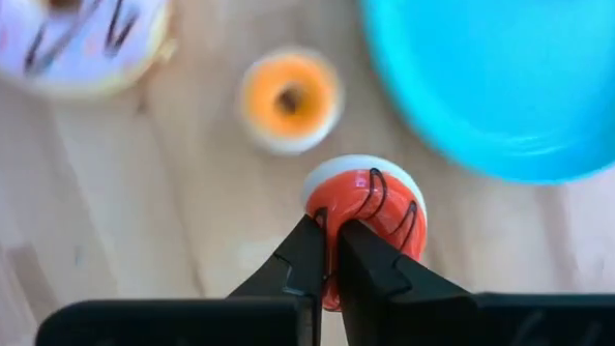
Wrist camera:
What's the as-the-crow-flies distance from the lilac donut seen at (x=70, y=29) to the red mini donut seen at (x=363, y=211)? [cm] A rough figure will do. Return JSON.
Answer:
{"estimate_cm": 15}
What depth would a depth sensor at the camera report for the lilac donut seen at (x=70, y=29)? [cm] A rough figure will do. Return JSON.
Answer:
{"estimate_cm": 14}
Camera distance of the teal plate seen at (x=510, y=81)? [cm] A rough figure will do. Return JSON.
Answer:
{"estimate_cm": 20}
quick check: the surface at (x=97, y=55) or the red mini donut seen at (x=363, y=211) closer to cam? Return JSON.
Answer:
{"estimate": "red mini donut seen at (x=363, y=211)"}
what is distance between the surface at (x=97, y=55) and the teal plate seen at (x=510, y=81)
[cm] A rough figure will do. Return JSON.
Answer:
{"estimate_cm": 22}
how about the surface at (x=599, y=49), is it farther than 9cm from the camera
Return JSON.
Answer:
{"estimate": true}
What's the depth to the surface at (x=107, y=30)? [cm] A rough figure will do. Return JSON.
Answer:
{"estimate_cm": 15}
